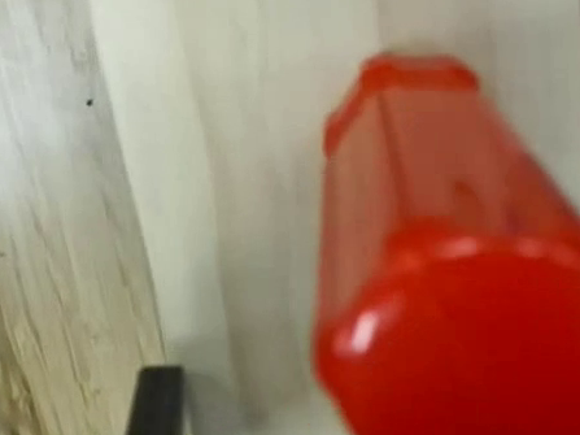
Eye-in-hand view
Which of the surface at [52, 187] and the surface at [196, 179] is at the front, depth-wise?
The surface at [196, 179].
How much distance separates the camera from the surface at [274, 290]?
15.2 centimetres.
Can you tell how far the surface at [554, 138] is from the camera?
13.9 centimetres.
